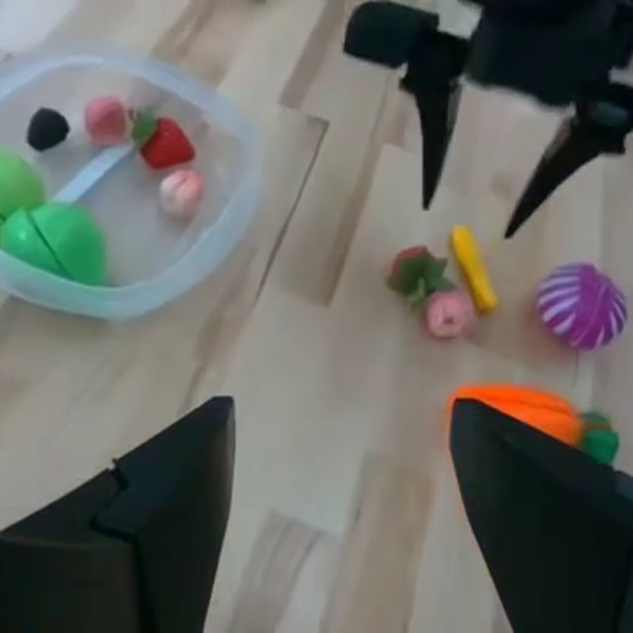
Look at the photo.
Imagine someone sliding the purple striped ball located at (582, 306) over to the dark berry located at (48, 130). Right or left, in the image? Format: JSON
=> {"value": "left"}
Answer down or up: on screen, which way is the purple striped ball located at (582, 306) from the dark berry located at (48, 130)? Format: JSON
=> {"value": "down"}
